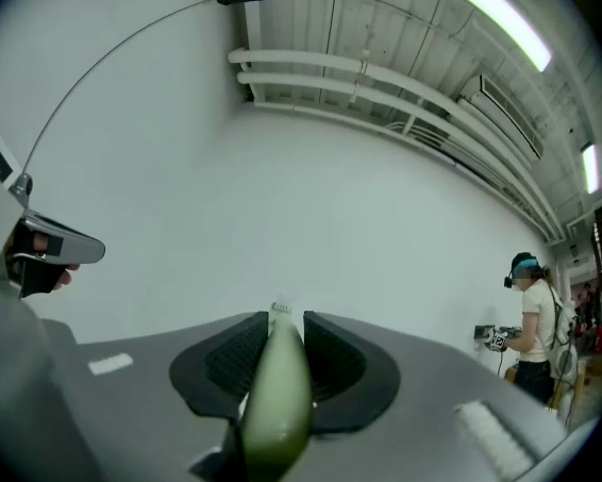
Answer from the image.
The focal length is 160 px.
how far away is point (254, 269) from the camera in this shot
approx. 73.0 centimeters
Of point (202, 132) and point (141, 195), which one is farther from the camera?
point (202, 132)
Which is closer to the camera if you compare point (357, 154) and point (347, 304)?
point (347, 304)
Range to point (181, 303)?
approx. 63.6 centimeters
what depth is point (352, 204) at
approx. 89.0 centimeters
